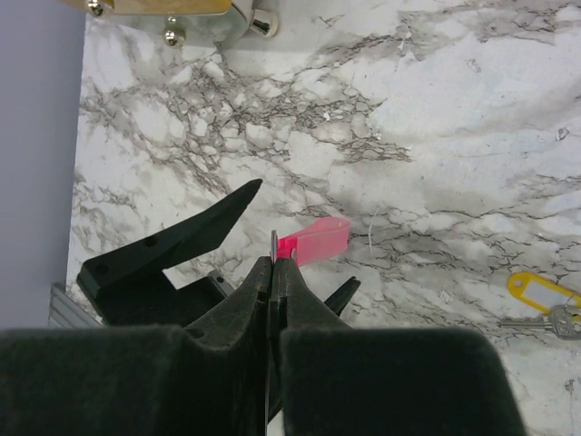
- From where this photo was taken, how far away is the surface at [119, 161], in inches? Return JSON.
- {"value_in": 20.9}
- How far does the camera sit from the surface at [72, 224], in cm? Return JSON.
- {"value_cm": 62.7}
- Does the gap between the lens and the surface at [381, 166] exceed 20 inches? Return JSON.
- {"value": false}
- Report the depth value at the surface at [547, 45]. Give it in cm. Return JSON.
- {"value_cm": 24.3}
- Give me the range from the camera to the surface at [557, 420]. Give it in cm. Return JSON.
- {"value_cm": 25.7}
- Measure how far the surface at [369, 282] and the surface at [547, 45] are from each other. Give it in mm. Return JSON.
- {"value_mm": 223}
